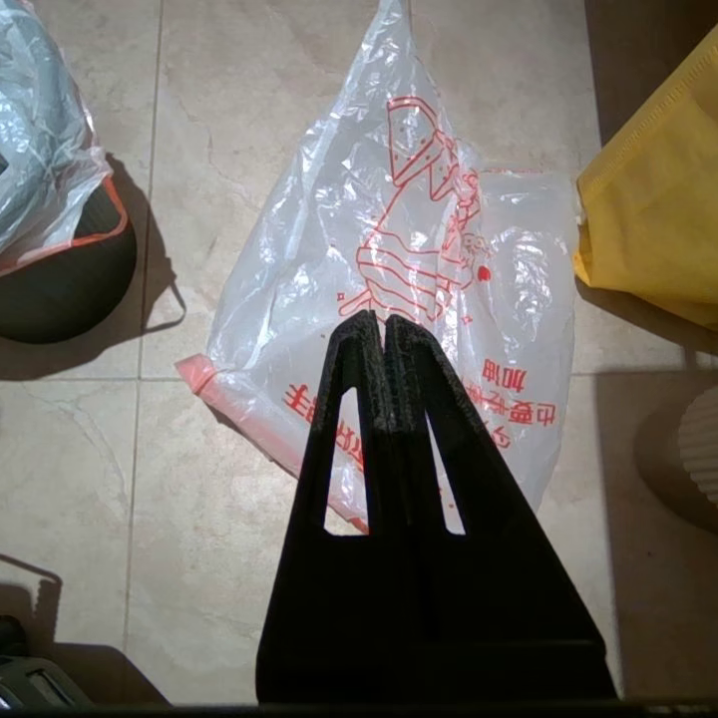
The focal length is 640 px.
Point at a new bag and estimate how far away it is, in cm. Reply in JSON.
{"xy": [388, 250], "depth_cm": 63.2}
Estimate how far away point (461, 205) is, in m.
0.602
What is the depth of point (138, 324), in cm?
69.3
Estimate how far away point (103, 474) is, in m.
0.658
